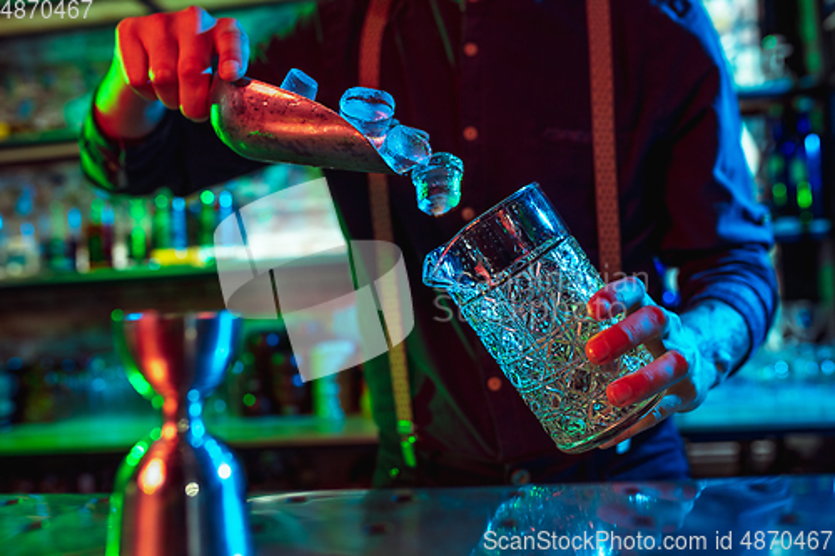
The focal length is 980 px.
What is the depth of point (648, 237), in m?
0.846
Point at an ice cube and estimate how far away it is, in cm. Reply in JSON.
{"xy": [438, 184], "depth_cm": 57.5}
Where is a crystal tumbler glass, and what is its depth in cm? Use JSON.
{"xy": [536, 318], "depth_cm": 55.5}
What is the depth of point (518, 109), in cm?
84.8
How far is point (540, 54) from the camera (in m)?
0.853
